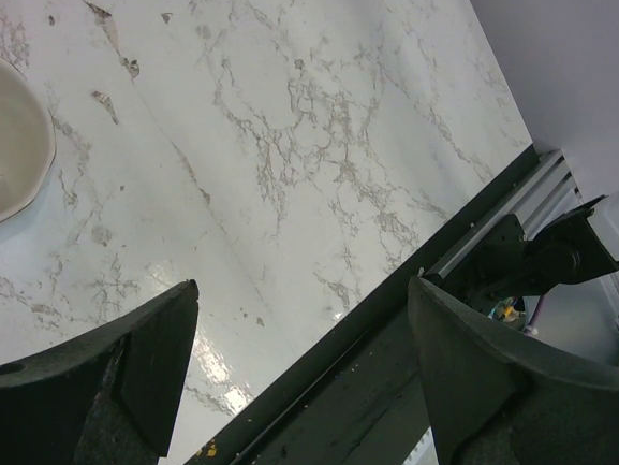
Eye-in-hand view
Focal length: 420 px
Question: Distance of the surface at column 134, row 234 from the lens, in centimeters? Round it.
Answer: about 30 cm

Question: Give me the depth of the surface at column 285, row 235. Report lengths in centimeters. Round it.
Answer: about 37 cm

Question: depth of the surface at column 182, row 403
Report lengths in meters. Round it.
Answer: about 0.30 m

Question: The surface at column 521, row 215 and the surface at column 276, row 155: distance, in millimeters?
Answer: about 390 mm

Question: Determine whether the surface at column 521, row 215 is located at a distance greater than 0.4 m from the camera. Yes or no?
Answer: yes

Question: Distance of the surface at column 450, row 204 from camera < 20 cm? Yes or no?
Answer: no

